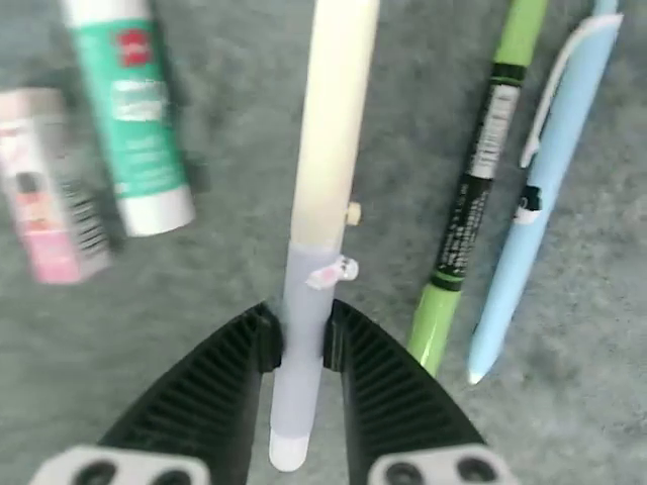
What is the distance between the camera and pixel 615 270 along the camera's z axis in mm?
176

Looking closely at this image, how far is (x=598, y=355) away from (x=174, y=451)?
17.6 cm

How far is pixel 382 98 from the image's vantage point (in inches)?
5.93

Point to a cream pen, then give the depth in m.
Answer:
[330, 151], 0.106 m

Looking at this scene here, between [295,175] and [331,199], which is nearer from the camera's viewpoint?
[331,199]

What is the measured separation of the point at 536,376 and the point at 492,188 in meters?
0.085

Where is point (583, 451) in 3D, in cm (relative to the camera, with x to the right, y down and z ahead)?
(11.3, 9.4, 20.5)

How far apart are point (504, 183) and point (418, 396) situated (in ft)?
0.316

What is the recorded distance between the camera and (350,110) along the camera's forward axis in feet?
0.338

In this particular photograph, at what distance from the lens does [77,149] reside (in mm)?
152

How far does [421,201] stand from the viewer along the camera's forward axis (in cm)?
16.3

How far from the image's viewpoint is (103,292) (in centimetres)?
17.0

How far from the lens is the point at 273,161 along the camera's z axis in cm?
15.6

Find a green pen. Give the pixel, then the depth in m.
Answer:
(484, 181), 0.153 m

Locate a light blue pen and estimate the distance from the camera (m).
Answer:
(547, 172), 0.155 m

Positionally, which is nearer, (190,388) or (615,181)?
(190,388)

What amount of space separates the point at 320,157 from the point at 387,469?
0.217ft

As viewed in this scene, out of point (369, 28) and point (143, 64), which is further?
point (143, 64)

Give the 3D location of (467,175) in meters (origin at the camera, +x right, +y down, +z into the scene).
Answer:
(0.045, -0.023, 0.153)

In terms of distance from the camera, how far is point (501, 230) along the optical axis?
0.168 m
